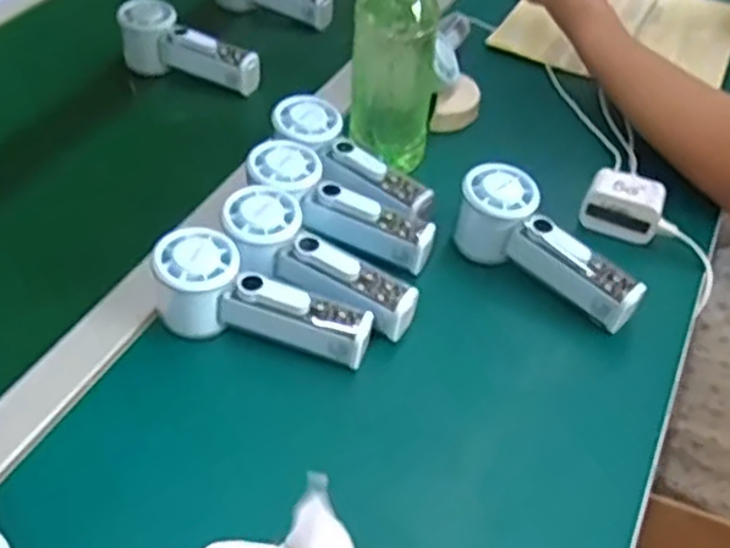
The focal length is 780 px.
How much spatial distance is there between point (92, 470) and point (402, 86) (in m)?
0.368

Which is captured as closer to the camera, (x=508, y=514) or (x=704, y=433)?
(x=508, y=514)

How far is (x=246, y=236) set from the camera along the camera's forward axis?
0.543 m

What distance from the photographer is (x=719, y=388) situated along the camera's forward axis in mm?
783

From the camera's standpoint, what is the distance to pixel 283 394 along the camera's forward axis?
0.529m

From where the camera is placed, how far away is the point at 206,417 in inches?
20.46

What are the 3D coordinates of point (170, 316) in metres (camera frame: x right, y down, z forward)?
(-0.135, 0.029, 0.541)

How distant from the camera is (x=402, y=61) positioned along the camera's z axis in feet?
2.013

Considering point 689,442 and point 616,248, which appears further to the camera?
point 689,442

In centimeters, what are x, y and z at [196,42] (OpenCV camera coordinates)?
(-16.7, -22.9, 76.8)

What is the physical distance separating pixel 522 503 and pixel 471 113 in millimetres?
393

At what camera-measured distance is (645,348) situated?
0.557m

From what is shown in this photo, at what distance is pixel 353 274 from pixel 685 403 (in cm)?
45.2

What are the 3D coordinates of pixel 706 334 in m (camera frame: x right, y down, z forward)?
(0.343, 0.061, 0.792)

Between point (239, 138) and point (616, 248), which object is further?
point (239, 138)

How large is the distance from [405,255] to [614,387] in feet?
0.571

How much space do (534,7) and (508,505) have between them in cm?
57.7

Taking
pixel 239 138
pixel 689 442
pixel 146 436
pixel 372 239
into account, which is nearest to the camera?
pixel 146 436

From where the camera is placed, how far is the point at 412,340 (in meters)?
0.557

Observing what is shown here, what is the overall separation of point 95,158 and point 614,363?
18.99 inches

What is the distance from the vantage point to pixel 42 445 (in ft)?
1.578

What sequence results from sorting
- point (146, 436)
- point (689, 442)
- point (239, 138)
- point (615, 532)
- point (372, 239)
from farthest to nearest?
point (689, 442) → point (239, 138) → point (372, 239) → point (146, 436) → point (615, 532)

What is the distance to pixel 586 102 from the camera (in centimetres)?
76.5
